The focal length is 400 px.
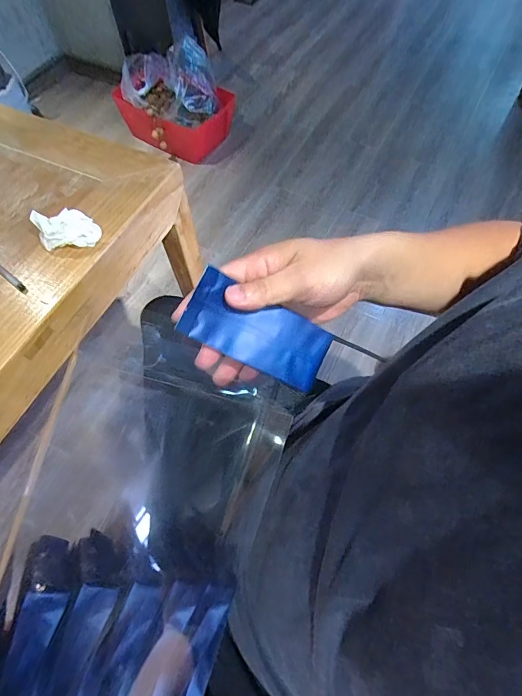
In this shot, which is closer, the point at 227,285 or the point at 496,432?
the point at 496,432

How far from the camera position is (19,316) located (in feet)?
1.720

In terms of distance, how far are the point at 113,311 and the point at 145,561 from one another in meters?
1.206

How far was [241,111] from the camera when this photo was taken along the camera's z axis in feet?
6.624

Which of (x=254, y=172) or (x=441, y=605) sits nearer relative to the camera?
(x=441, y=605)

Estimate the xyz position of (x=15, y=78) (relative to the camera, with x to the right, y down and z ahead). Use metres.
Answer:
(-1.073, -1.180, 1.753)

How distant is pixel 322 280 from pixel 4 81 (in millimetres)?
2140

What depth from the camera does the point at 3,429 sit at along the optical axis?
0.529m

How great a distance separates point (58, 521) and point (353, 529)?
98.9 cm

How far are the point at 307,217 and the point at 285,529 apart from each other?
152.0cm

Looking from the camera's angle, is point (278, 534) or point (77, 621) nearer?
point (77, 621)

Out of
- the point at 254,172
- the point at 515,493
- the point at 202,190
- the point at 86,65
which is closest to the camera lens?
the point at 515,493

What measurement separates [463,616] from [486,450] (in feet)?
0.243

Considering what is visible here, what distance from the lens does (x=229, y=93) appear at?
1.868 metres

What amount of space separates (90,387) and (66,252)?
2.748 ft

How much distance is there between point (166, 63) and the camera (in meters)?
1.652

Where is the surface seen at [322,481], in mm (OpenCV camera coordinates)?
(48, 105, 314)

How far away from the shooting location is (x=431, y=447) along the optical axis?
228mm

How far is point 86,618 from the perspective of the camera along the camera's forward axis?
264 mm

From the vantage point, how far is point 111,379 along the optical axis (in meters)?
1.363

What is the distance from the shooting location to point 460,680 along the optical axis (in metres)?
0.168

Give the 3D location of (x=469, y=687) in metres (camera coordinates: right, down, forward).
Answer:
(0.085, 0.139, 0.164)

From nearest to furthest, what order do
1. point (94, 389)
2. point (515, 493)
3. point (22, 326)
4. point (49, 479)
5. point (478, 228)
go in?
point (515, 493) → point (478, 228) → point (22, 326) → point (49, 479) → point (94, 389)
